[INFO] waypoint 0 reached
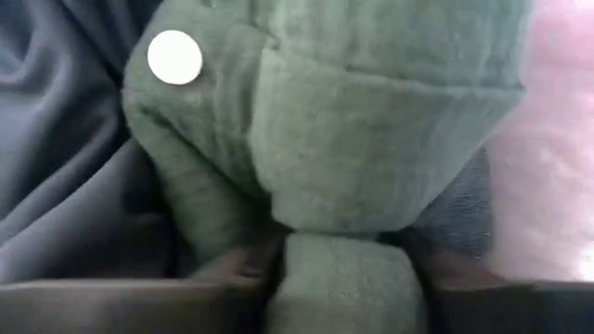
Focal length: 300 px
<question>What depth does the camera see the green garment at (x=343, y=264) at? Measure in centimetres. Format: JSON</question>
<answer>{"value_cm": 7.4}</answer>
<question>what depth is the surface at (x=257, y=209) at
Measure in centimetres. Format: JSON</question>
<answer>{"value_cm": 11.7}</answer>
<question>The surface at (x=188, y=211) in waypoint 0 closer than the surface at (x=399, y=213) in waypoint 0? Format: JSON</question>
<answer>{"value": false}</answer>
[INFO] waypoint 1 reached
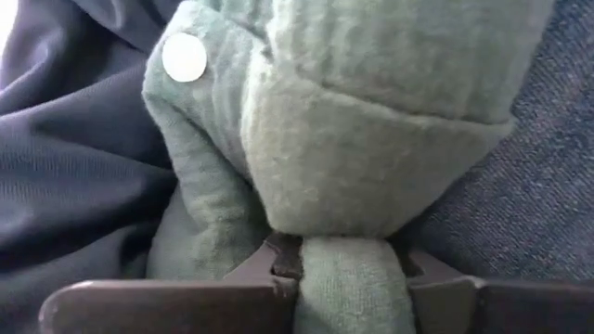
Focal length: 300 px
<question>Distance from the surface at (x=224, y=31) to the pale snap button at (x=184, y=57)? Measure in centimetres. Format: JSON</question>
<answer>{"value_cm": 1.3}</answer>
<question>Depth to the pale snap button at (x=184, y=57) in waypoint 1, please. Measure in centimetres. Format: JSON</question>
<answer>{"value_cm": 7.9}</answer>
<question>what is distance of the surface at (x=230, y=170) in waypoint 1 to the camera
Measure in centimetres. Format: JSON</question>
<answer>{"value_cm": 9.3}</answer>
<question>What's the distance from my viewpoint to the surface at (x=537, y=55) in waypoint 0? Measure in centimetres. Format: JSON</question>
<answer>{"value_cm": 12.1}</answer>
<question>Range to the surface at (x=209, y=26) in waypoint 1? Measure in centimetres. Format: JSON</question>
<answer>{"value_cm": 7.6}</answer>
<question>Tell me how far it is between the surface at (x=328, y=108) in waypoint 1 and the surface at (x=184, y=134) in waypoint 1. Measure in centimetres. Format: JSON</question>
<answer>{"value_cm": 4.9}</answer>
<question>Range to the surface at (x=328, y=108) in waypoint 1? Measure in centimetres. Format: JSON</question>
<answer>{"value_cm": 6.6}</answer>
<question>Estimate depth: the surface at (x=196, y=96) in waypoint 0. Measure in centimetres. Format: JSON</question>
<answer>{"value_cm": 9.9}</answer>
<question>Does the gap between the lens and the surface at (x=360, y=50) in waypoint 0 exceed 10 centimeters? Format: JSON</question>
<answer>{"value": false}</answer>
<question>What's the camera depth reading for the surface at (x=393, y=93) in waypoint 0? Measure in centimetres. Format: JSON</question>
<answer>{"value_cm": 7.3}</answer>
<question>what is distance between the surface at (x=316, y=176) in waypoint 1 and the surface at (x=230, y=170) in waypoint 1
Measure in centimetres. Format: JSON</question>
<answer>{"value_cm": 3.2}</answer>
